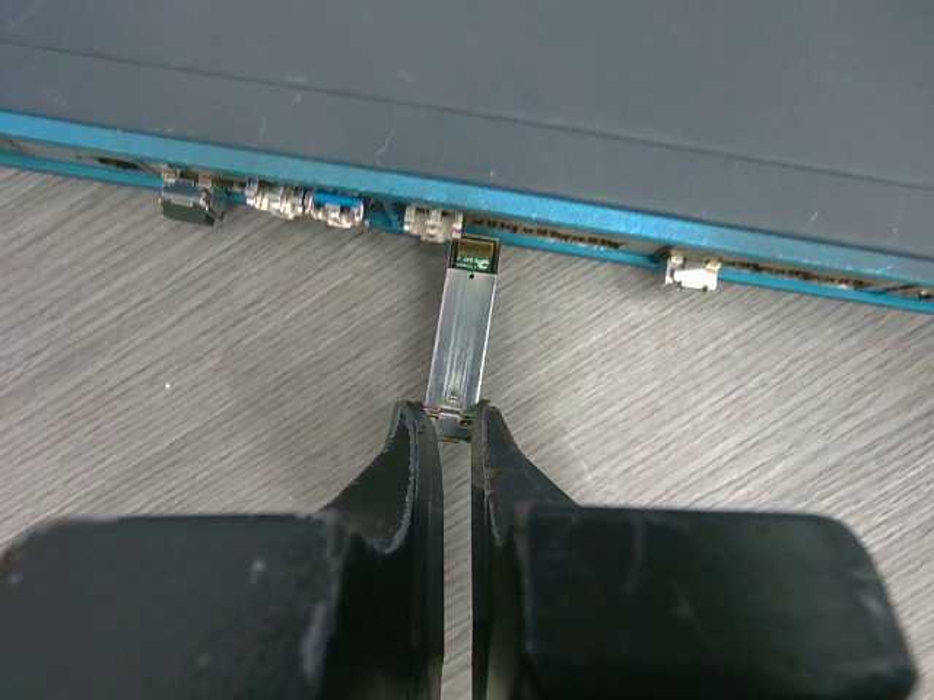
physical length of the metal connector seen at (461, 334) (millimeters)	54
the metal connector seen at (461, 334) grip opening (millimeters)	13
